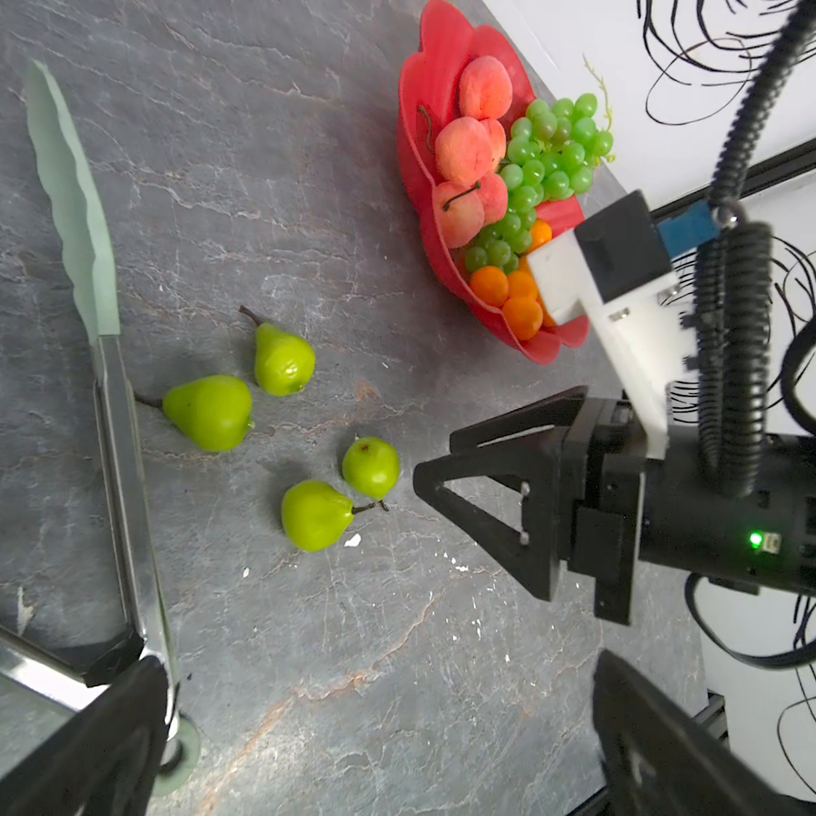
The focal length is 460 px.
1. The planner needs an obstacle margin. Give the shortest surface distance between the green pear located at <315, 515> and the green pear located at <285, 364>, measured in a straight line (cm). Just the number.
3.9
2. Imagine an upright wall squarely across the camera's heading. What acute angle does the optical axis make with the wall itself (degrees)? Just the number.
48
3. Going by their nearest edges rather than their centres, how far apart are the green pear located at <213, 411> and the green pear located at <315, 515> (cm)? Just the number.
3.6
